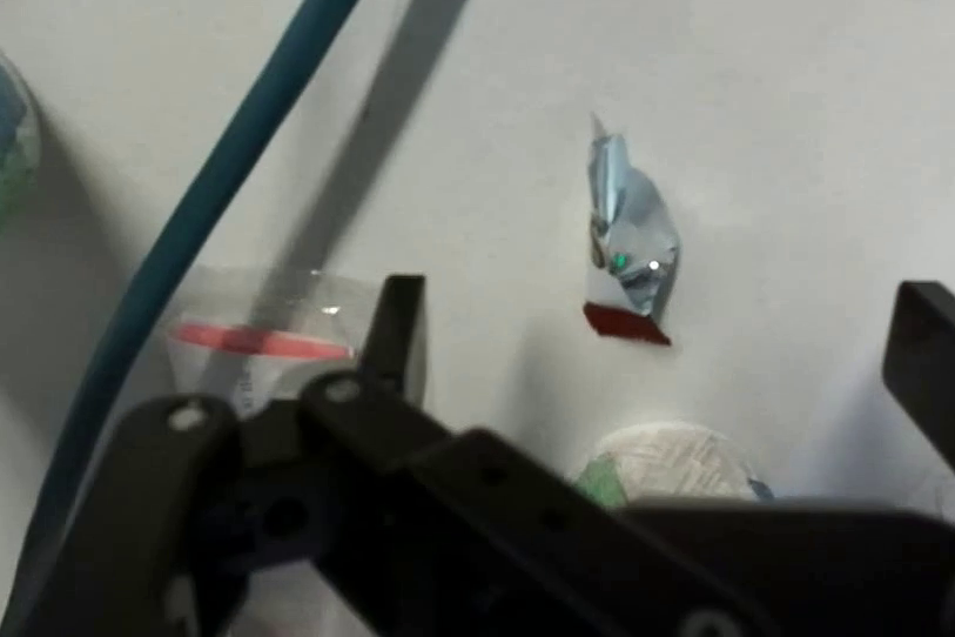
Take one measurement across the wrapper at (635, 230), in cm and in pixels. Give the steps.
True size ~ 2.1 cm
Endpoints: (588, 229), (676, 232)
Apparent size = sqrt((676 - 588)**2 + (232 - 229)**2) = 88 px
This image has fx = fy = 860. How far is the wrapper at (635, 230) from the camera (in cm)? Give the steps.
Depth = focal length * true size / apparent size = 860 * 2.1 / 88 = 20.5 cm
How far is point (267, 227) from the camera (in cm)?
20.0
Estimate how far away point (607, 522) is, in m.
0.083
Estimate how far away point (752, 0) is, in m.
0.174
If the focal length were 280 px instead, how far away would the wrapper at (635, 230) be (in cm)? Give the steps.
Depth = focal length * true size / apparent size = 280 * 2.1 / 88 = 6.7 cm
